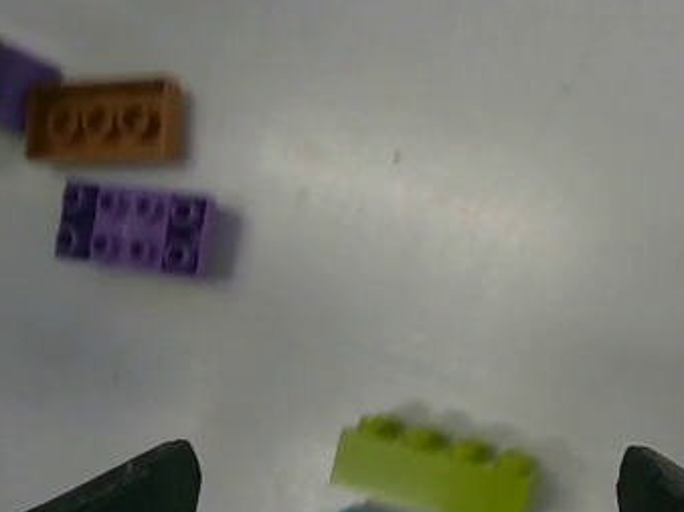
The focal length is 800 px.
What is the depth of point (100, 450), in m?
0.314
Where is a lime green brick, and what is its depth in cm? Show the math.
Pixel: (460, 480)
Opposite edges: (338, 442), (529, 497)
Apparent span = sqrt((529 - 338)**2 + (497 - 442)**2) = 199 px
True span ~ 6.4 cm
Depth = focal length * true span / apparent span = 800 * 6.4 / 199 = 25.7 cm
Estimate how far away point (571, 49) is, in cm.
27.0
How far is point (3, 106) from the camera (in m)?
0.306
